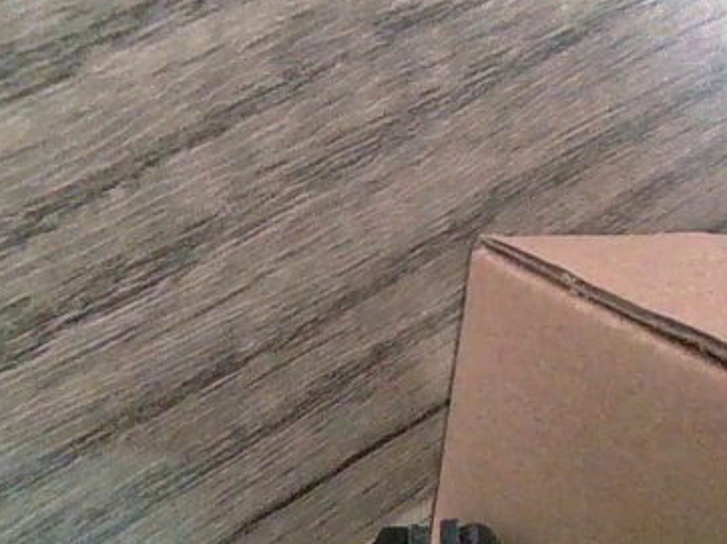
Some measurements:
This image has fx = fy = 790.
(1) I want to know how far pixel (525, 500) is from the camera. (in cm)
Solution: About 8.8 cm.
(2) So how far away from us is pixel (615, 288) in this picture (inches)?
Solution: About 3.1 in.
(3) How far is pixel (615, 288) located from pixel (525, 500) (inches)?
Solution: About 1.1 in.
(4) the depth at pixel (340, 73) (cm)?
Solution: About 8.1 cm.
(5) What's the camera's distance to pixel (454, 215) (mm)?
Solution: About 93 mm.
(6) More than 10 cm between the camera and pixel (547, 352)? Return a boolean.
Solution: False
